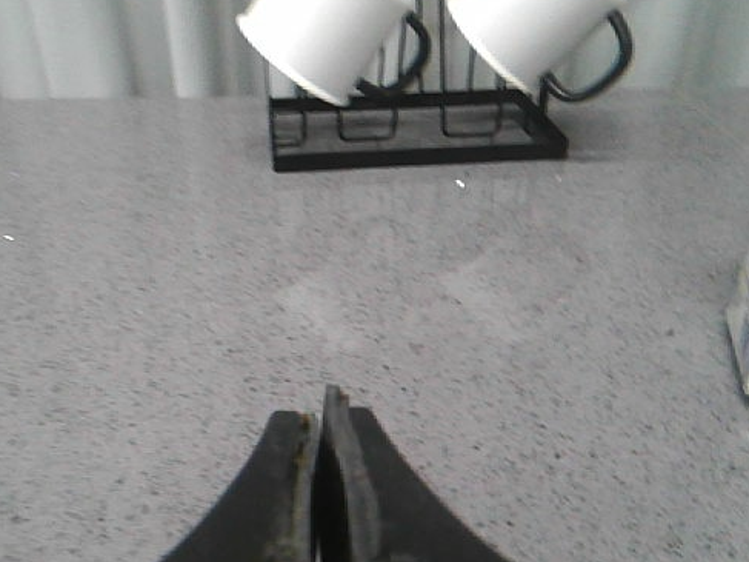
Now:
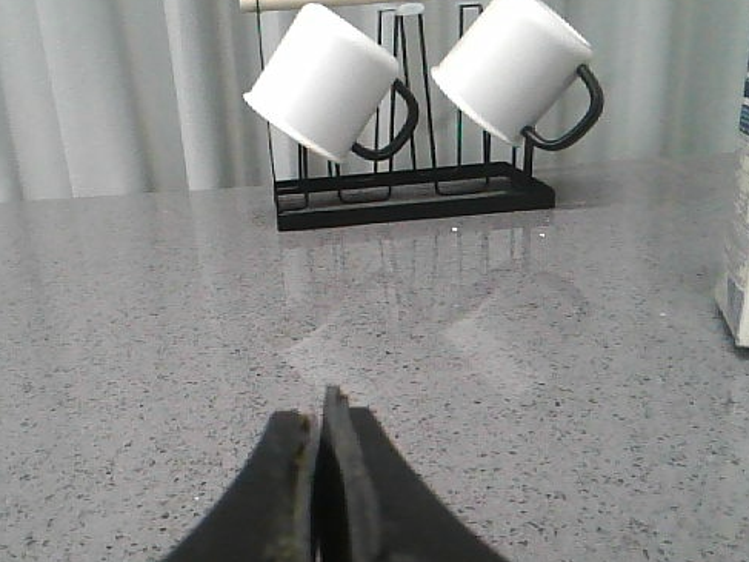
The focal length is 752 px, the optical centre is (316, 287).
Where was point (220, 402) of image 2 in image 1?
[208, 425]
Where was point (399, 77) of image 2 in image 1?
[410, 7]
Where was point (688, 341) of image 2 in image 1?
[693, 374]
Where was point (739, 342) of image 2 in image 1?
[747, 390]
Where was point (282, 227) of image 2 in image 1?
[278, 166]
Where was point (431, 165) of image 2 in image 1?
[440, 88]
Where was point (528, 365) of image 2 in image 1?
[527, 397]
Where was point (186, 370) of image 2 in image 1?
[173, 375]
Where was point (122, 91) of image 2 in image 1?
out of view
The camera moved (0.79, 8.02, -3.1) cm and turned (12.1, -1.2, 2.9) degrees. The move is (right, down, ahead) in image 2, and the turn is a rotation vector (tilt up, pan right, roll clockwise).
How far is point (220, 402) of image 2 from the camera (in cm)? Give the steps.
In image 1: (208, 425)
Lens distortion: small
With the camera's turn undone = (208, 425) rotated by (-12.1, 1.2, -2.9) degrees = (229, 603)
Parallax in y = 603 - 402 = 201 px
Pixels from centre = 603 - 287 = 316 px
Depth = (focal length * move down - pixels from centre * move ahead) / parallax = (752 * 8.02 - 316 * (-3.1)) / 201 = (6031.04 - (-979.6)) / 201 = 7010.64 / 201 = 34.9 cm
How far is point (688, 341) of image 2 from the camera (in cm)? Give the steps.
In image 1: (693, 374)
Lens distortion: small
With the camera's turn undone = (693, 374) rotated by (-12.1, 1.2, -2.9) degrees = (739, 522)
Parallax in y = 522 - 341 = 181 px
Pixels from centre = 522 - 287 = 235 px
Depth = (focal length * move down - pixels from centre * move ahead) / parallax = (752 * 8.02 - 235 * (-3.1)) / 181 = (6031.04 - (-728.5)) / 181 = 6759.54 / 181 = 37.3 cm
